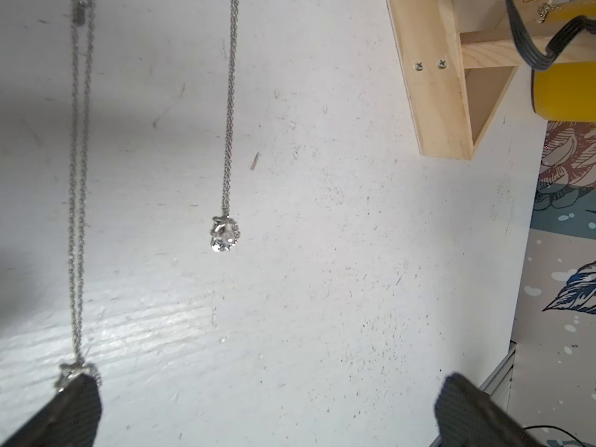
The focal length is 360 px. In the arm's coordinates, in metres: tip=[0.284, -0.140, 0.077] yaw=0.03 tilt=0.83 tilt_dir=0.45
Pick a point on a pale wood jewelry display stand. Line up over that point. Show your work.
Pale wood jewelry display stand: pixel (436, 43)
Where the gripper would land: (152, 306)
Error right in the image ≈ 0.175 m
Error up in the image ≈ 0.113 m
Image right, in the arm's axes = (cos(yaw), sin(yaw)) = (cos(0.03), sin(0.03)) = (1.000, 0.030)
Image up, in the arm's axes = (-sin(yaw), cos(yaw)) = (-0.030, 1.000)
Move = error right × image right + error up × image up = 0.175 × (1.000, 0.030) + 0.113 × (-0.030, 1.000) = (0.172, 0.118) m
Goal = tip + move = (0.284, -0.140) + (0.172, 0.118) = (0.456, -0.022) m
Length of the move = √(0.172² + 0.118²) = 0.209 m
Lined up before moving (within 0.02 m)? 0.209 ≥ 0.02, so no
